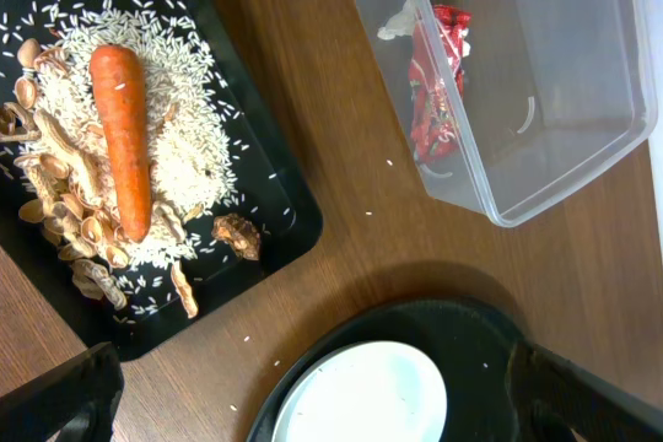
Question: Estimate the left/right move needed to align the gripper with the brown chunk at (236, 232). Answer in centimetres. Tell me briefly.
Answer: Something like 6.2 centimetres left.

Question: Test item: indicate whether the red snack wrapper at (432, 134) is located left or right of the gripper. Answer in a sentence.
Answer: That's right.

Question: Where does the carrot at (116, 66) lie vertically with respect to the gripper's line of approach, according to the wrist camera in centimetres? Tell me briefly.
Answer: Around 5.0 centimetres up, I think.

Question: How far ahead, along the approach direction, is the red snack wrapper at (432, 134) from the gripper fingers in centimetres? Tell me briefly.
Answer: 24.2 centimetres forward.

Question: Robot, how far forward along the gripper's pointing direction is the carrot at (116, 66) from your fingertips in centimetres? Tell me briefly.
Answer: Close to 19.6 centimetres.

